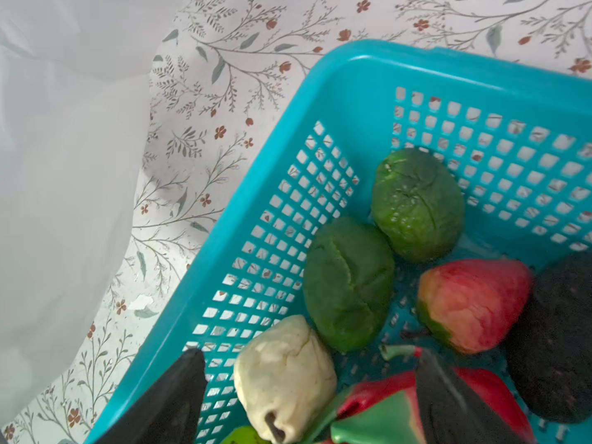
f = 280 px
[request] Should a person facing the camera turn right to look at the green avocado?
[reply] no
[request] If the pale fruit at (286,378) were nudged slightly leftward in the image, would it get farther sideways from the green avocado?
[reply] yes
[request] If the gripper ignored the item closer to the image's bottom edge, which of the green avocado or the black fruit at (586,335) would it pick?
[reply] the green avocado
[request] Should a planner that only sees the left half of the picture be able to grasp the red-orange fruit at (475,305)?
[reply] no
[request] Suppose the black fruit at (586,335) stays put and the gripper edges right from the camera's view. Does the gap between them shrink?
[reply] yes
[request] Counting everything to the gripper's left as seen by the camera, is the black fruit at (586,335) one of the things counted?
[reply] no
